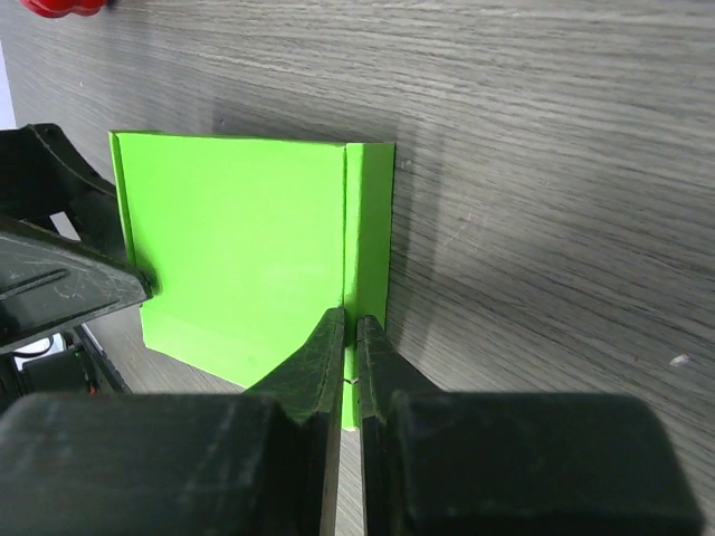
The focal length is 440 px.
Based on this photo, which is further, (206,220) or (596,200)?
(206,220)

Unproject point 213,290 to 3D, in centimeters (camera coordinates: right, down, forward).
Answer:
(-6.0, 1.0, 18.0)

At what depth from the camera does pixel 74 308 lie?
0.651 feet

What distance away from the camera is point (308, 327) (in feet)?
0.512

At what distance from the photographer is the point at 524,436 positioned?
33 mm

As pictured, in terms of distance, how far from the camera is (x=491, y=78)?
0.395 ft

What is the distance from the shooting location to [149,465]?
0.102 ft

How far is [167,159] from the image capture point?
0.571 ft

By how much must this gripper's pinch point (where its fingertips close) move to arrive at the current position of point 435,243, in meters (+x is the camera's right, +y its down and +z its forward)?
(0.028, -0.026, -0.004)

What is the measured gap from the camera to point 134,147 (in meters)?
0.184

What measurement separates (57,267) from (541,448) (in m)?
0.217

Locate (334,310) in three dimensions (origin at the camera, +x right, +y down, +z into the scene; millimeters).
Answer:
(-8, 14, 139)

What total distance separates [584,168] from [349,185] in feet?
0.208

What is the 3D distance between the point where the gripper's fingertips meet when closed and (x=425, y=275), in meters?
0.030

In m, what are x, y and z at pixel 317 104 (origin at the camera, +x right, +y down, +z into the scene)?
(-0.016, -0.063, 0.170)

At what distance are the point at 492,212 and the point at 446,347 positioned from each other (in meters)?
0.050

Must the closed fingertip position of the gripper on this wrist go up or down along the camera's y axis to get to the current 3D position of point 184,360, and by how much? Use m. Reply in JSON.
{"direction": "down", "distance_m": 0.025}

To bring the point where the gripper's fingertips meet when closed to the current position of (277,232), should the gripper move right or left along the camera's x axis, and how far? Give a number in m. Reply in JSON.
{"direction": "left", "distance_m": 0.025}

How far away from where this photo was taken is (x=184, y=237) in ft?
0.594

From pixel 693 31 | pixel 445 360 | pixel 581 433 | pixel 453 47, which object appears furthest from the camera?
pixel 445 360

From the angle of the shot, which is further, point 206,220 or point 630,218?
point 206,220

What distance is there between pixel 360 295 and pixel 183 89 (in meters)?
0.174

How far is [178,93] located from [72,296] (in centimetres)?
12.4

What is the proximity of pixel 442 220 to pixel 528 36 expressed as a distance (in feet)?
0.183

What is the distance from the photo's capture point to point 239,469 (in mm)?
31

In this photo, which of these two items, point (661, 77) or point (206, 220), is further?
point (206, 220)

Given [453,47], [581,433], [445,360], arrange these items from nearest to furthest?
[581,433]
[453,47]
[445,360]
